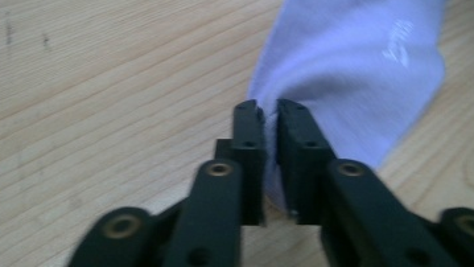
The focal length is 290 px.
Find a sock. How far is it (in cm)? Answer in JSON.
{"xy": [350, 61], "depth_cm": 12.0}
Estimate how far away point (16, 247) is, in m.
0.115
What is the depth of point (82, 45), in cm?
16.3
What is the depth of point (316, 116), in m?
0.114
